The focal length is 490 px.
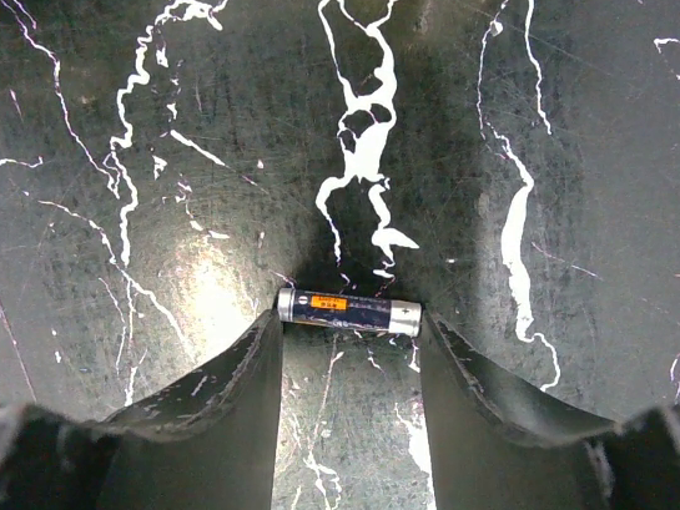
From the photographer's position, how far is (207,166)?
14.3cm

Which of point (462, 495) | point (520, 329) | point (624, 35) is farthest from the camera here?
point (520, 329)

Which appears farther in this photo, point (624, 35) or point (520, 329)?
point (520, 329)

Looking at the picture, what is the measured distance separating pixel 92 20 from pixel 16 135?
4.0cm

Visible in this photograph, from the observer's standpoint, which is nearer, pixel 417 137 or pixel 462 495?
pixel 462 495

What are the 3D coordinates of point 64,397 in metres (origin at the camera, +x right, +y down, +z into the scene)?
(-0.091, 0.047, 0.163)

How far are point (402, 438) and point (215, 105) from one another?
0.119 m

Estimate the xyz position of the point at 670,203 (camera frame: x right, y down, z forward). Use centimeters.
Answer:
(9.7, -1.5, 13.9)

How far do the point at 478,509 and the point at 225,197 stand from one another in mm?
105

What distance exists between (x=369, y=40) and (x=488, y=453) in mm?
108

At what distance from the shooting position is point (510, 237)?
144 millimetres

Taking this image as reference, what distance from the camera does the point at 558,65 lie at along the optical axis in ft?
0.433

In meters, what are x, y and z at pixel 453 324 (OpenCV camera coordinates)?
(0.035, 0.022, 0.151)

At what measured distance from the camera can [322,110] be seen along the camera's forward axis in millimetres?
138

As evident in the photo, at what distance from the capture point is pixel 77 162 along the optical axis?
0.144 metres

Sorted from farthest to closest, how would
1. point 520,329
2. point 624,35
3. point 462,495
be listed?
1. point 520,329
2. point 624,35
3. point 462,495

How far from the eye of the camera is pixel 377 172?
141 millimetres

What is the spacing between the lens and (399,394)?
0.515 feet

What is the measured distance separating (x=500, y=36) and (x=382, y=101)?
0.119ft

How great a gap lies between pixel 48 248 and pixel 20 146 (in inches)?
1.20

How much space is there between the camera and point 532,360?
0.500 feet

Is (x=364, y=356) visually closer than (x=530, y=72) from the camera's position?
No

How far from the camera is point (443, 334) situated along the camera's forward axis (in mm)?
121
